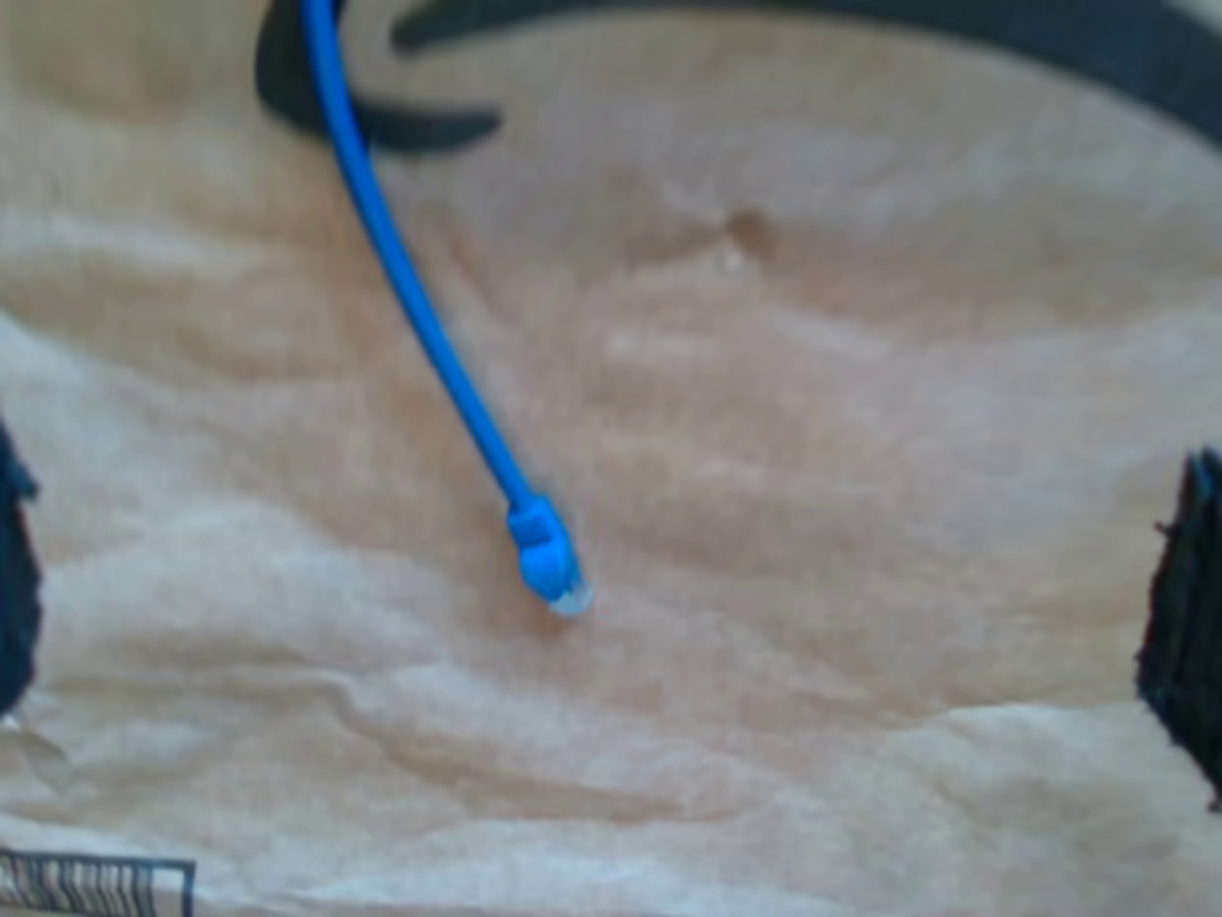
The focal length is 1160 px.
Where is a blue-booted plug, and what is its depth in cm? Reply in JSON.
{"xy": [548, 564], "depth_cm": 30.7}
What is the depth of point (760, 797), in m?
0.337
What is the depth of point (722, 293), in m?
0.289
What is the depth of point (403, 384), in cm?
30.1
